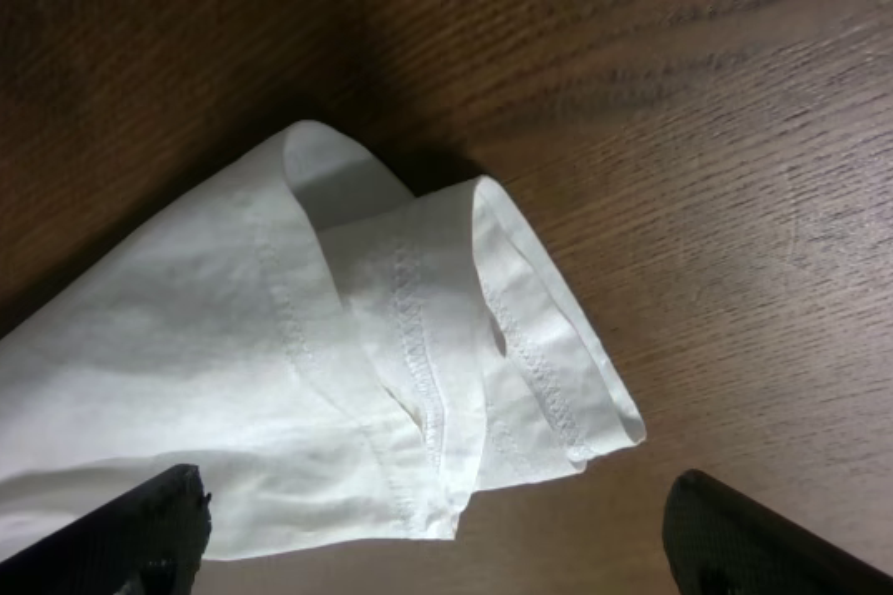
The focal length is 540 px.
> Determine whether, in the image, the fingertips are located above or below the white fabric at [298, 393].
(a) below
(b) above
a
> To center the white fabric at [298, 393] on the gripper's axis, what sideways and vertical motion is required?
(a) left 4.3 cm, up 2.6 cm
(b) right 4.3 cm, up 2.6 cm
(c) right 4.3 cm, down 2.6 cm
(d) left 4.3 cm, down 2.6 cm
d
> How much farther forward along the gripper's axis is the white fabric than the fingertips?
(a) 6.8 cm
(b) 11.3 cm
a
